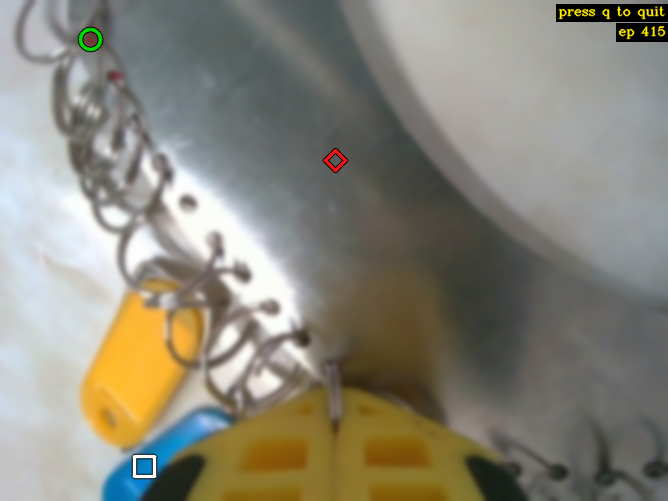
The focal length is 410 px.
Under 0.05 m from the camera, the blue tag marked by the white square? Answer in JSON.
{"value": false}
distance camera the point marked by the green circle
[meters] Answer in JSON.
{"value_m": 0.090}
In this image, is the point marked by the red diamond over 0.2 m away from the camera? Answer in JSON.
{"value": false}
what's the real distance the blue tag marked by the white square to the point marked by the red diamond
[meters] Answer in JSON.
{"value_m": 0.091}
